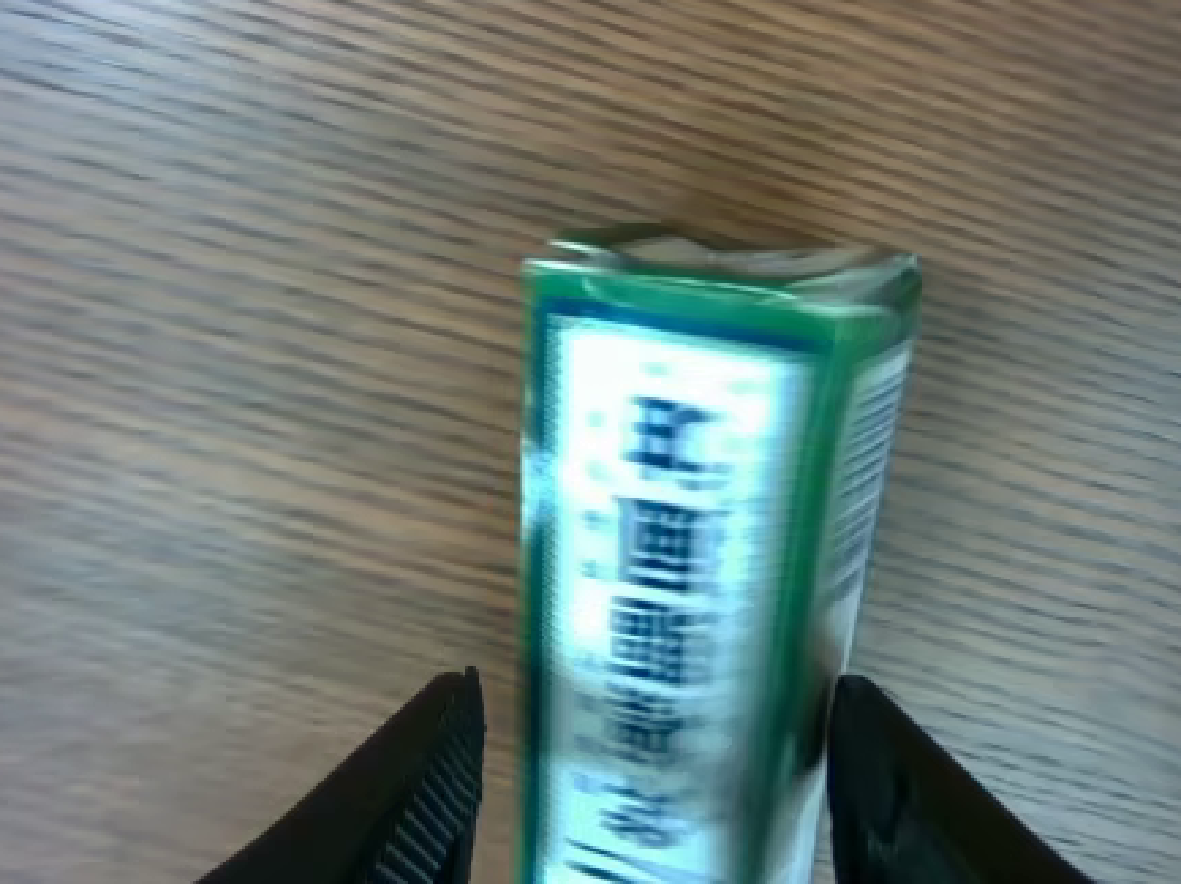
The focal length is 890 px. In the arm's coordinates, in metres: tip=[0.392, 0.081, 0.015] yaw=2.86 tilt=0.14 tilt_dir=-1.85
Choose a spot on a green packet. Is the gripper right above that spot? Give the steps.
Green packet: pixel (719, 354)
Spot straight below the gripper: (650, 716)
Offset right in the picture ~ 0.005 m
Offset up in the picture ~ 0.042 m
Picture right, in the arm's axes = (cos(yaw), sin(yaw)) = (cos(2.86), sin(2.86)) = (-0.961, 0.278)
Picture up, in the arm's axes = (-sin(yaw), cos(yaw)) = (-0.278, -0.961)
Move = offset right * picture right + offset up * picture up = 0.005 * (-0.961, 0.278) + 0.042 * (-0.278, -0.961) = (-0.016, -0.039) m
Goal = tip + move = (0.392, 0.081) + (-0.016, -0.039) = (0.376, 0.042) m
Length of the move = sqrt((-0.016)**2 + (-0.039)**2) = 0.042 m
Lined up (within 0.02 m)? 0.042 >= 0.02, so no
